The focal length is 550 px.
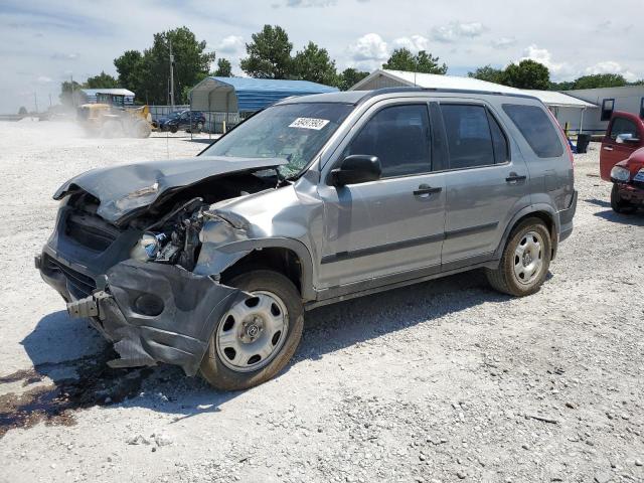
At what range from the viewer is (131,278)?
3295 millimetres

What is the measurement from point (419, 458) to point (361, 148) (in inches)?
86.3

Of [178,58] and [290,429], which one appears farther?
[178,58]

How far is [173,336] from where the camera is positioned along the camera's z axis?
324 cm

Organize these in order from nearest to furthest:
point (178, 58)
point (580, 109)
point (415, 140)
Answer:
point (415, 140)
point (580, 109)
point (178, 58)

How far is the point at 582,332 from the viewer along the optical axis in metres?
4.66

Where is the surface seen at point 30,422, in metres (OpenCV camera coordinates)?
(-1.70, 1.05, 3.24)

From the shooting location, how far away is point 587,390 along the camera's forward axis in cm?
370

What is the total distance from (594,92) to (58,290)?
50.0 m

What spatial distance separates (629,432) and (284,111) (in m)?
3.46

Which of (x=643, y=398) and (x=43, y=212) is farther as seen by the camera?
(x=43, y=212)

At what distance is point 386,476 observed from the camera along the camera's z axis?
2.82 meters

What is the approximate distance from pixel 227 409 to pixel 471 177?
276cm

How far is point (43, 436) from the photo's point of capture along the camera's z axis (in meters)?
3.10

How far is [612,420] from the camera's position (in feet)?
11.0

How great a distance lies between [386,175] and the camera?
4.24m

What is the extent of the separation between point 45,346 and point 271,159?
225 cm

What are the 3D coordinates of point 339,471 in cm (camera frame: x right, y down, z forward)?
(9, 118, 285)

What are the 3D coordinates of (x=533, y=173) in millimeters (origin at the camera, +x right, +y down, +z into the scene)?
(2011, -645, 5266)

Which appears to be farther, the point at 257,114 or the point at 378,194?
the point at 257,114

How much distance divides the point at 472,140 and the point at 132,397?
11.2ft

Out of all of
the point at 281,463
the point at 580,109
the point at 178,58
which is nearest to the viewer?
the point at 281,463

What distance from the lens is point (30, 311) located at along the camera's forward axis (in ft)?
16.1
